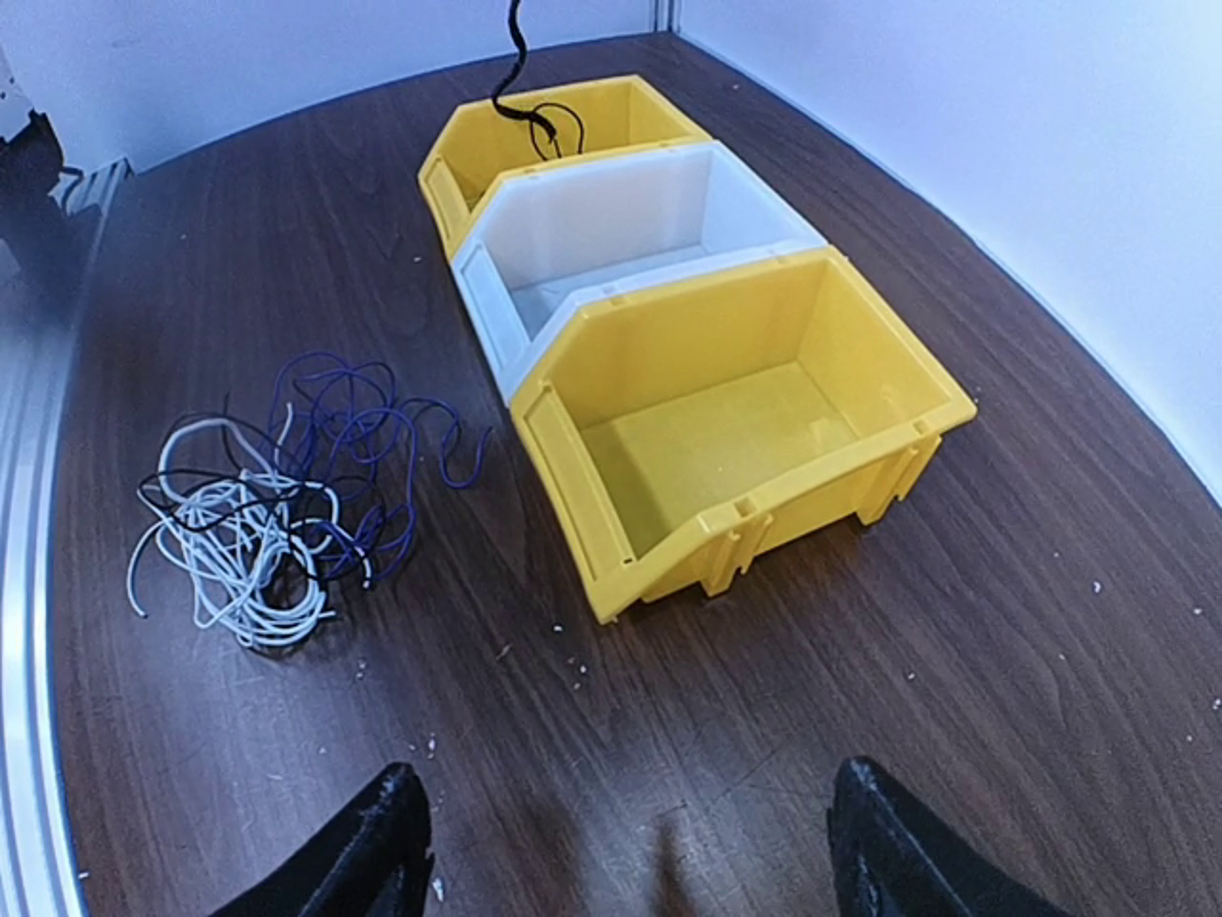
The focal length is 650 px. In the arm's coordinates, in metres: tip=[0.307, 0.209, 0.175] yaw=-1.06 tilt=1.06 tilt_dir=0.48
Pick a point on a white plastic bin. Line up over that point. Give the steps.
White plastic bin: pixel (583, 234)
Where the gripper would land: (612, 848)
Offset right in the image ≈ -0.018 m
Offset up in the image ≈ 0.330 m
Image right, in the arm's axes = (cos(yaw), sin(yaw)) = (cos(-1.06), sin(-1.06)) = (0.489, -0.872)
Image up, in the arm's axes = (-sin(yaw), cos(yaw)) = (0.872, 0.489)
Move = offset right * image right + offset up * image up = -0.018 * (0.489, -0.872) + 0.330 * (0.872, 0.489) = (0.279, 0.177) m
Target = tip + move = (0.307, 0.209) + (0.279, 0.177) = (0.586, 0.386) m
Distance to move = sqrt(0.279^2 + 0.177^2) = 0.330 m
Lined up before the move (within 0.02 m)? 0.330 >= 0.02, so no
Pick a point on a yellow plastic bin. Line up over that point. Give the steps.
Yellow plastic bin: pixel (707, 419)
Where the gripper would land: (612, 848)
Offset right in the image ≈ 0.051 m
Offset up in the image ≈ 0.210 m
Image right, in the arm's axes = (cos(yaw), sin(yaw)) = (cos(-1.06), sin(-1.06)) = (0.489, -0.872)
Image up, in the arm's axes = (-sin(yaw), cos(yaw)) = (0.872, 0.489)
Move = offset right * image right + offset up * image up = 0.051 * (0.489, -0.872) + 0.210 * (0.872, 0.489) = (0.208, 0.058) m
Target = tip + move = (0.307, 0.209) + (0.208, 0.058) = (0.515, 0.267) m
Distance to move = sqrt(0.208^2 + 0.058^2) = 0.216 m
Lined up before the move (within 0.02 m)? 0.216 >= 0.02, so no
